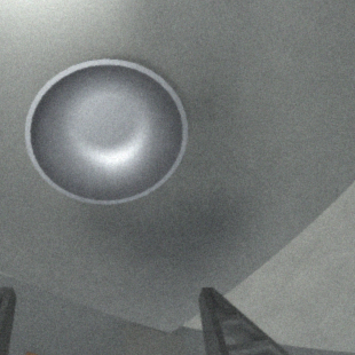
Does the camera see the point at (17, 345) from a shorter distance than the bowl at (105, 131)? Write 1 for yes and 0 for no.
0
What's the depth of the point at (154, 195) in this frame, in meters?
0.263 meters
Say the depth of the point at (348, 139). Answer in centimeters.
27.1 centimeters
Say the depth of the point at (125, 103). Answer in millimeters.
212 millimeters
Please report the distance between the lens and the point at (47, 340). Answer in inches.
77.1 inches
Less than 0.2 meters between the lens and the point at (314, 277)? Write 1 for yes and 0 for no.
0
